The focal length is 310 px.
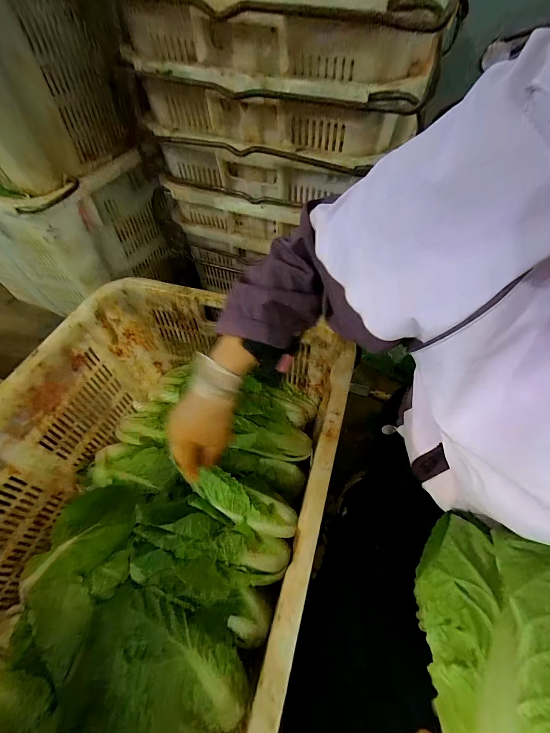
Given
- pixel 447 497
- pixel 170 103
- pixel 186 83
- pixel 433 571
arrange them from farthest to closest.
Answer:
pixel 170 103 > pixel 186 83 > pixel 447 497 > pixel 433 571

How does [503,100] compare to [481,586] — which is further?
[481,586]

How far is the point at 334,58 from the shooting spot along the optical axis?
395 mm

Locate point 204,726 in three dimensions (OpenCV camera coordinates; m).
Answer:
(-0.086, 0.437, 0.379)

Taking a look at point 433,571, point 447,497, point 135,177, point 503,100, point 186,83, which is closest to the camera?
point 503,100

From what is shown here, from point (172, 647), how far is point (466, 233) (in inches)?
21.26

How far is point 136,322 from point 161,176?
300 mm

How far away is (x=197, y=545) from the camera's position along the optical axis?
43.9 centimetres

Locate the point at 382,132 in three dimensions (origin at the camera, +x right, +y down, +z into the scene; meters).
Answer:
(0.161, -0.350, 0.468)

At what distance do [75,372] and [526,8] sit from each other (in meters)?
0.77

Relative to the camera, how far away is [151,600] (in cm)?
42.6

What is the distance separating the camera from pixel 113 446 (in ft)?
2.09

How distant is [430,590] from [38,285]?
883mm

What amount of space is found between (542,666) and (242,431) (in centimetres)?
39.4

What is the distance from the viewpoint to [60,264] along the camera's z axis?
24.41 inches

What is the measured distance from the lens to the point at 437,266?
0.18m

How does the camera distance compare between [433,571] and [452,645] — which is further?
[433,571]

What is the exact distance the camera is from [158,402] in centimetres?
68.6

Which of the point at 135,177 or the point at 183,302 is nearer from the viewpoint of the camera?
the point at 183,302

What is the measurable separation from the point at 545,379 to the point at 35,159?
729 millimetres

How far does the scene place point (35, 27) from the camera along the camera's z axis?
0.45 meters

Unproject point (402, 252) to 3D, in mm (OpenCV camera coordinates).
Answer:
(85, -76, 208)

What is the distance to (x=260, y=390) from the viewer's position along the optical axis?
0.60 m
